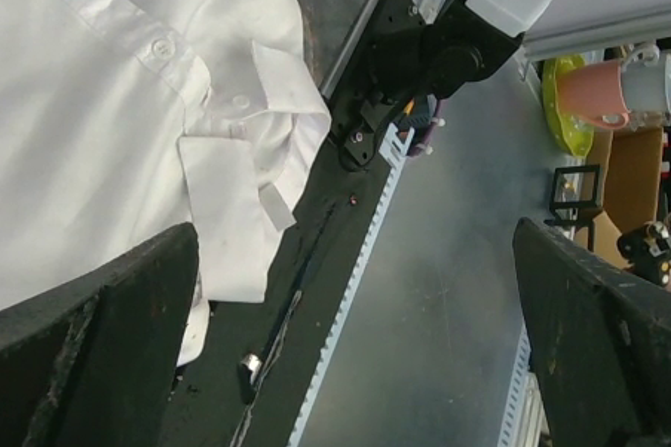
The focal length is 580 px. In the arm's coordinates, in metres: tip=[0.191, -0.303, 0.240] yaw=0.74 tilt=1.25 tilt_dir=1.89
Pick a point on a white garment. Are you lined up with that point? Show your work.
White garment: pixel (94, 77)
Going straight down, the gripper lands at: (16, 246)
Error right in the image ≈ 0.030 m
Error up in the image ≈ 0.094 m
Image right, in the arm's axes = (cos(yaw), sin(yaw)) = (cos(0.74), sin(0.74)) = (0.738, 0.674)
Image up, in the arm's axes = (-sin(yaw), cos(yaw)) = (-0.674, 0.738)
Move = error right * image right + error up * image up = 0.030 * (0.738, 0.674) + 0.094 * (-0.674, 0.738) = (-0.041, 0.090) m
Target = tip + move = (0.191, -0.303) + (-0.041, 0.090) = (0.150, -0.213) m
Length of the move = sqrt((-0.041)^2 + 0.090^2) = 0.099 m
Lined up (within 0.02 m)? 0.099 >= 0.02, so no
